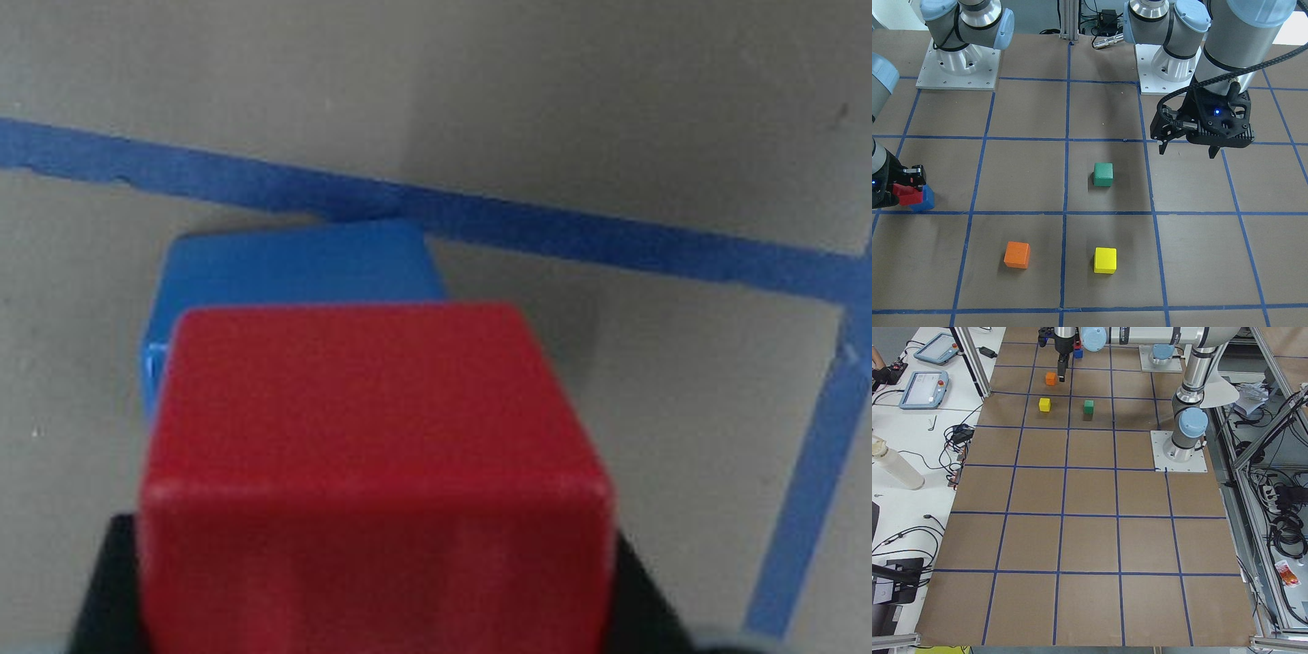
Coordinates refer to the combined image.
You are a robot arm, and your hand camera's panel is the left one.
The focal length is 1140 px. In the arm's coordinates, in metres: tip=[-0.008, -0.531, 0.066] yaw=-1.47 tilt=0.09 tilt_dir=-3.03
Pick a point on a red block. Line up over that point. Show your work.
Red block: pixel (366, 483)
Spot straight below the gripper: (355, 571)
Error right in the image ≈ -0.001 m
Error up in the image ≈ 0.030 m
Image right, in the arm's axes = (cos(yaw), sin(yaw)) = (cos(-1.47), sin(-1.47)) = (0.101, -0.995)
Image up, in the arm's axes = (-sin(yaw), cos(yaw)) = (0.995, 0.101)
Move = error right × image right + error up × image up = -0.001 × (0.101, -0.995) + 0.030 × (0.995, 0.101) = (0.030, 0.004) m
Goal = tip + move = (-0.008, -0.531) + (0.030, 0.004) = (0.022, -0.527) m
Length of the move = √(0.030² + 0.004²) = 0.030 m
Lined up already (within 0.02 m)? 0.030 ≥ 0.02, so no
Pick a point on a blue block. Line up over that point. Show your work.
Blue block: pixel (292, 275)
Spot straight below the gripper: (355, 571)
Error right in the image ≈ -0.007 m
Error up in the image ≈ 0.030 m
Image right, in the arm's axes = (cos(yaw), sin(yaw)) = (cos(-1.47), sin(-1.47)) = (0.101, -0.995)
Image up, in the arm's axes = (-sin(yaw), cos(yaw)) = (0.995, 0.101)
Move = error right × image right + error up × image up = -0.007 × (0.101, -0.995) + 0.030 × (0.995, 0.101) = (0.029, 0.010) m
Goal = tip + move = (-0.008, -0.531) + (0.029, 0.010) = (0.021, -0.521) m
Length of the move = √(0.029² + 0.010²) = 0.031 m
Lined up already (within 0.02 m)? 0.031 ≥ 0.02, so no
